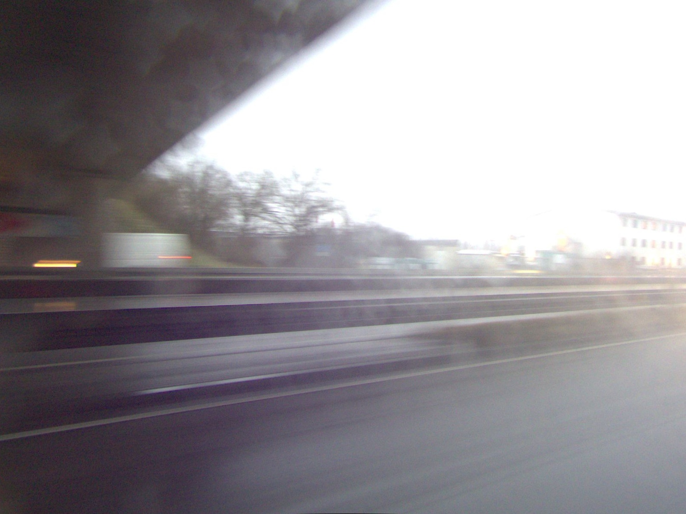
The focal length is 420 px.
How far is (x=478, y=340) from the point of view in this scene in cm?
760

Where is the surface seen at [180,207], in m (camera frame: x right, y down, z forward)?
(-14.02, -4.12, 36.70)

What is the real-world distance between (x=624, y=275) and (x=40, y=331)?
12.5m

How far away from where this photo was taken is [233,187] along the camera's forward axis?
36.7m

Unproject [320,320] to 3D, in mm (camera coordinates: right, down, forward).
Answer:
(-335, 893, 6224)

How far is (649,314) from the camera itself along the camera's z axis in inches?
437

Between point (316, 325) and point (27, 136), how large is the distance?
17036mm

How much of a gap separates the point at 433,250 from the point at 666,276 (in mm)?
35314

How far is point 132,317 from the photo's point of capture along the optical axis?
4.98 metres

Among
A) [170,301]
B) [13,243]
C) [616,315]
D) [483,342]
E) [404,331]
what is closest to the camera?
[170,301]

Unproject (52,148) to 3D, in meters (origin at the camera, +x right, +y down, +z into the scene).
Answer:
(-12.56, -4.50, 18.49)

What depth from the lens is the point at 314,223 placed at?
34961mm

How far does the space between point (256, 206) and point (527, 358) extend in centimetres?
4187

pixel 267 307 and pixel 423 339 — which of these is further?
pixel 423 339

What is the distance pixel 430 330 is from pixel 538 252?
52.2 m

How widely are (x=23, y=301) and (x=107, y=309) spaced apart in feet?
3.05

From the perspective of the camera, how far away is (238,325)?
5.62 m

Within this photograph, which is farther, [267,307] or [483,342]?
[483,342]

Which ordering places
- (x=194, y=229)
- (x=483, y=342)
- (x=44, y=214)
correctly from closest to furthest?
(x=483, y=342)
(x=44, y=214)
(x=194, y=229)

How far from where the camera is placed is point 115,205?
1762 cm

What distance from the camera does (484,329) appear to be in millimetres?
8895

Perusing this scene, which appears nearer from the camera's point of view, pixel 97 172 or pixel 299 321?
pixel 299 321

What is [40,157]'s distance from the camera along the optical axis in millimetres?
20208
